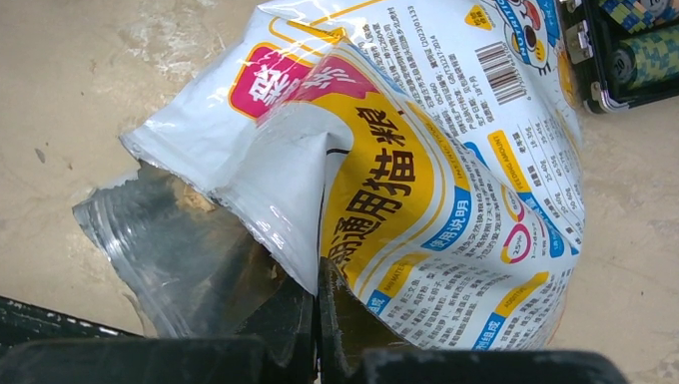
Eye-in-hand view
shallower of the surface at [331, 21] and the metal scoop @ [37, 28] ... Not visible.
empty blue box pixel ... Not in this picture.
